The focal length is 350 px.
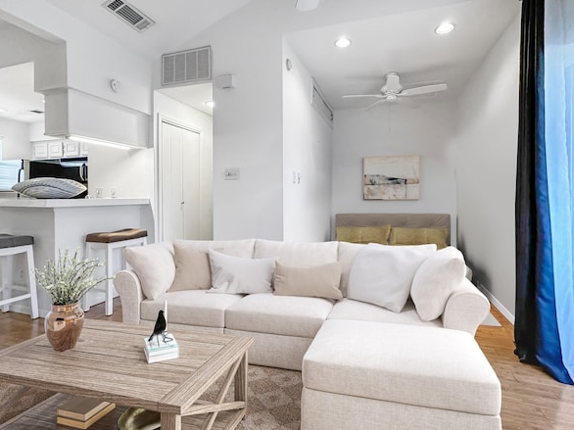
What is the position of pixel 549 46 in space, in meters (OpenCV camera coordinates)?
(1.61, -1.03, 2.12)

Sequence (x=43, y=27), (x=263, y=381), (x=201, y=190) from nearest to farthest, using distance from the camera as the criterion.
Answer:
1. (x=263, y=381)
2. (x=43, y=27)
3. (x=201, y=190)

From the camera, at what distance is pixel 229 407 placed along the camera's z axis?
150cm

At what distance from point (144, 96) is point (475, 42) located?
3.64 m

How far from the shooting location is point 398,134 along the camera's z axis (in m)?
5.78

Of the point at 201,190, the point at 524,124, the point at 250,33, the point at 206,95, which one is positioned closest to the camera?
the point at 524,124

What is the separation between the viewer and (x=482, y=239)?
3.92 meters

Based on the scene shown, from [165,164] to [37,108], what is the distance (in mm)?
2910

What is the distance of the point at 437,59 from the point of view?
404cm

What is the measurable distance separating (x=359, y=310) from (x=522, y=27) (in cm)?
235

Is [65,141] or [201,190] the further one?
[65,141]

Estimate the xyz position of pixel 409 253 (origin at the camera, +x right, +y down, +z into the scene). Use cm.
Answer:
(80, 25, 225)

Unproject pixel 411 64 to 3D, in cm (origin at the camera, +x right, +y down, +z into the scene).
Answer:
(151, -182, 420)

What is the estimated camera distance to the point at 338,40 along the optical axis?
11.7ft

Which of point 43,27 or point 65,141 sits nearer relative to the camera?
point 43,27

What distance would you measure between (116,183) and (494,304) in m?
4.43

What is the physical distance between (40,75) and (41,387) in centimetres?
313

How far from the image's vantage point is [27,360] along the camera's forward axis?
1438 mm

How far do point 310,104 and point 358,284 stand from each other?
297 centimetres

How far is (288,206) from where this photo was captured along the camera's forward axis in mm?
3709

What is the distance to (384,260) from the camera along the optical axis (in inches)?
88.5

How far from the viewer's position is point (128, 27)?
3571mm

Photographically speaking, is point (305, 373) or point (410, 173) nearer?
point (305, 373)
